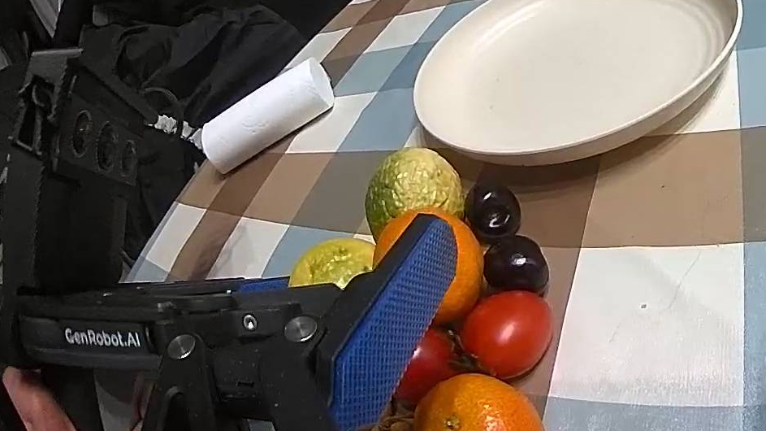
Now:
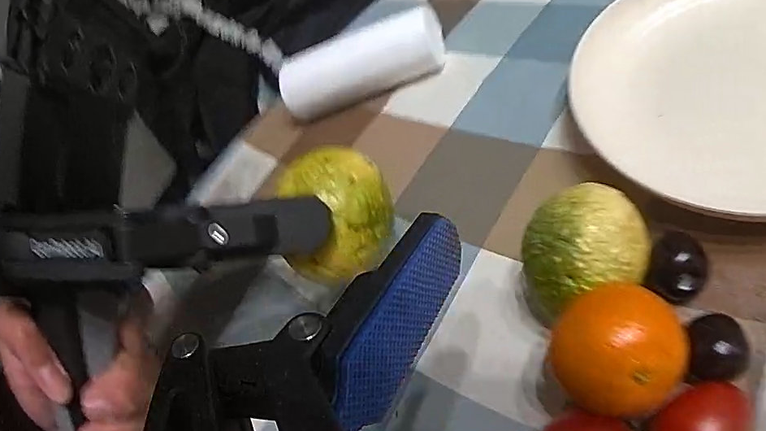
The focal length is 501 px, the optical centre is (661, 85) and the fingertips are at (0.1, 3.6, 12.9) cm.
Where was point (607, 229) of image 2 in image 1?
[418, 175]
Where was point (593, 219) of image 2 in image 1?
[406, 167]
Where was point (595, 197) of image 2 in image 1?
[410, 153]
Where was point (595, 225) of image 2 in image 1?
[408, 172]
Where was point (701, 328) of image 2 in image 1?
[501, 246]
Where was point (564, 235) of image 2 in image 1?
[387, 183]
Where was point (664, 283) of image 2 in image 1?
[477, 223]
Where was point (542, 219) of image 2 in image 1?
[374, 176]
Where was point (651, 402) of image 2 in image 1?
[451, 303]
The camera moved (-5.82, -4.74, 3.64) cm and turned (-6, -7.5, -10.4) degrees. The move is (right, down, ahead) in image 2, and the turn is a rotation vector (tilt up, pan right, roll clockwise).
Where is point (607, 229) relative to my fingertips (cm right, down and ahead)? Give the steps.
Match in image 1: (418, 175)
Lens distortion: noticeable, but triangulation still works here
With the camera's turn undone = (418, 175) rotated by (6, 7.5, 10.4) degrees = (489, 82)
Shift in y = 82 − 229 = -147 px
Pixels from centre = 82 − 85 = -3 px
Depth = (focal length × move down − pixels from centre × move ahead) ÷ shift = (501 × (-4.74) − (-3) × 3.64) ÷ (-147) = (-2374.74 − (-10.92)) ÷ (-147) = -2363.82 ÷ (-147) = 16.1 cm
Right of the camera ≈ -1.8 cm
Down from the camera ≈ 4.8 cm
Offset = (right, down, depth) − fingertips = (-1.8, 4.8, 16.1) − (0.1, 3.6, 12.9) = (-1.9, 1.2, 3.2) cm
Between the fingers? no
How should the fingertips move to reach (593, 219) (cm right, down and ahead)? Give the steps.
Match in image 1: (406, 167)
Lens distortion: noticeable, but triangulation still works here
With the camera's turn undone = (406, 167) rotated by (6, 7.5, 10.4) degrees = (480, 72)
Shift in y = 72 − 219 = -147 px
Pixels from centre = 72 − 85 = -13 px
Depth = (focal length × move down − pixels from centre × move ahead) ÷ shift = (501 × (-4.74) − (-13) × 3.64) ÷ (-147) = (-2374.74 − (-47.32)) ÷ (-147) = -2327.42 ÷ (-147) = 15.8 cm
Right of the camera = (x − centre x) × depth ÷ focal length = (593 − 661) × 15.8 ÷ 501 = -2.1 cm
Down from the camera = (y − centre y) × depth ÷ focal length = (219 − 85) × 15.8 ÷ 501 = 4.2 cm
Offset = (right, down, depth) − fingertips = (-2.1, 4.2, 15.8) − (0.1, 3.6, 12.9) = (-2.2, 0.6, 2.9) cm
Between the fingers? no
